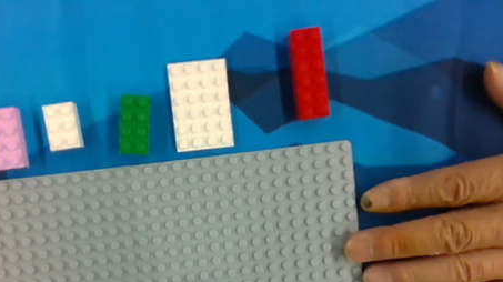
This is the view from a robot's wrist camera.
The real-world width of the red block is close to 1.7 cm.
The camera sees the grey baseplate at a depth of 28.5 cm.
The object referred to as the red block is roughly 4.7 cm long.
